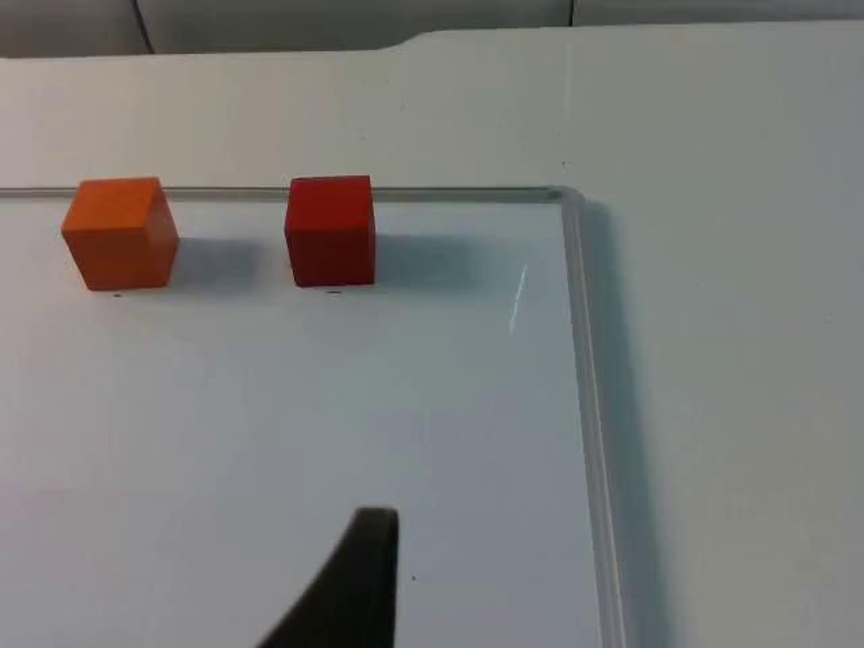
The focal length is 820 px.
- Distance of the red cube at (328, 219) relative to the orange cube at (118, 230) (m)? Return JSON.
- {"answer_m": 0.123}
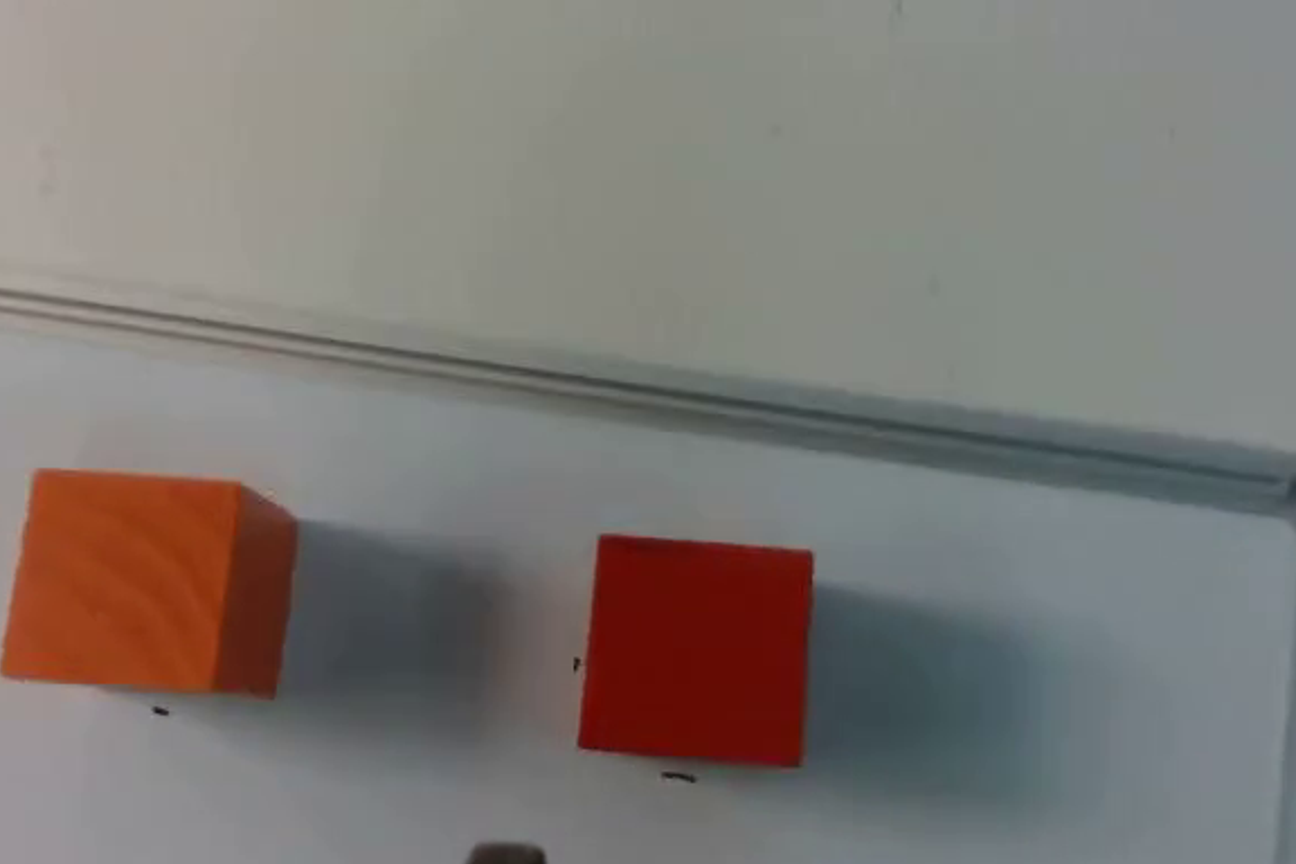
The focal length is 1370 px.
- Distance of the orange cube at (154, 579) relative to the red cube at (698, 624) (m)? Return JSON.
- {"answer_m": 0.128}
